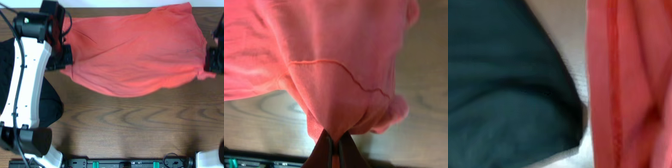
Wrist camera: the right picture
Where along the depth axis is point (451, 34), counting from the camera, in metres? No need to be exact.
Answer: 0.35 metres, roughly.
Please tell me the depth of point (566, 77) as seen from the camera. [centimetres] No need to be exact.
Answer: Its depth is about 34 centimetres.
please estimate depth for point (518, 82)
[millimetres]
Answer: About 351 millimetres from the camera.
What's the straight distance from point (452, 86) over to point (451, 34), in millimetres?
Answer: Close to 64 millimetres.
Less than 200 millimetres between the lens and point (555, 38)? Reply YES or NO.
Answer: NO
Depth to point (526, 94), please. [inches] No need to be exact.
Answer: Approximately 14 inches.
